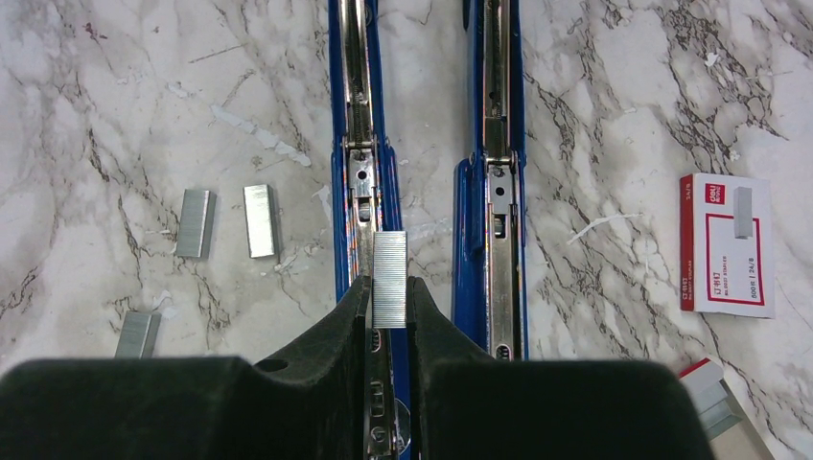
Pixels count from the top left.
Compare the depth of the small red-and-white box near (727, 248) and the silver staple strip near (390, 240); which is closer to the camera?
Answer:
silver staple strip
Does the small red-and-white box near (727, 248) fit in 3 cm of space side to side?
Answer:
no
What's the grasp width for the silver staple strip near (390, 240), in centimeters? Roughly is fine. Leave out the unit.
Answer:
1
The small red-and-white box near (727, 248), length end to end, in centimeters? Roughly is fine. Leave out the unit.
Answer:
7
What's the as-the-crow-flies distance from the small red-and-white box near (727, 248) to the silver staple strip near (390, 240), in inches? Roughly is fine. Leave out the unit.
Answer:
7
